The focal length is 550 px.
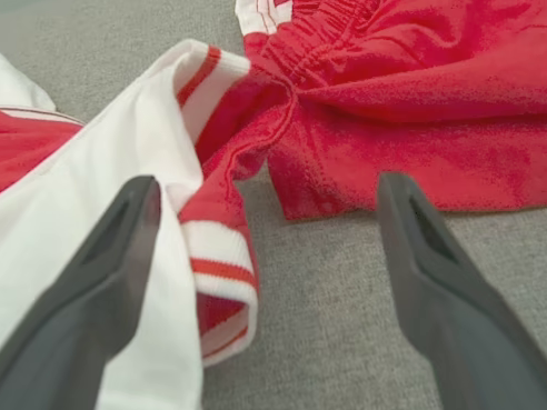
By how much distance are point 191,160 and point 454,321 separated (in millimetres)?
84

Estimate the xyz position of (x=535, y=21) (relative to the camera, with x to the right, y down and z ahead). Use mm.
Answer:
(89, -62, 184)

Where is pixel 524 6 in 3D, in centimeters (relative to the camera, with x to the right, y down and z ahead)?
(9.3, -7.3, 19.8)

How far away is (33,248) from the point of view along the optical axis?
0.478 feet

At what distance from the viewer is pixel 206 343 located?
13.4 centimetres

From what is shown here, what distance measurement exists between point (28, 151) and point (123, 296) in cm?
11.0

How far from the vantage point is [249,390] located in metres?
0.16

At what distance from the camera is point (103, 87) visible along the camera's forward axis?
259mm

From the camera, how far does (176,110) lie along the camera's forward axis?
5.59 inches

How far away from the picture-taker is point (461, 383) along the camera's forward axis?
0.237 ft

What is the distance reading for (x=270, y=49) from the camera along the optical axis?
0.595ft

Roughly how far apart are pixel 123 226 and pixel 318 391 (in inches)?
3.52

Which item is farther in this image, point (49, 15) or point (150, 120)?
point (49, 15)

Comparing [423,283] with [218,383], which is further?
[218,383]

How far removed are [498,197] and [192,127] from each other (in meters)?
0.10

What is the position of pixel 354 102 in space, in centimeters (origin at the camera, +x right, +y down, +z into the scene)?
(2.6, -3.3, 17.6)

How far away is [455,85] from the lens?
0.17m

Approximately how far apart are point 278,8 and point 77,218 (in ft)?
0.50

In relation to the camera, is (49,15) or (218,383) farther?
(49,15)

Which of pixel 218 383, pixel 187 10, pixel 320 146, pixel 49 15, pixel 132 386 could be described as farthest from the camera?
pixel 49 15

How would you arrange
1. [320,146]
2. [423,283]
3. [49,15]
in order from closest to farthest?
[423,283] < [320,146] < [49,15]

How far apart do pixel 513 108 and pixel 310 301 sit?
0.280 feet

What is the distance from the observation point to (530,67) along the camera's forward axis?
163 millimetres
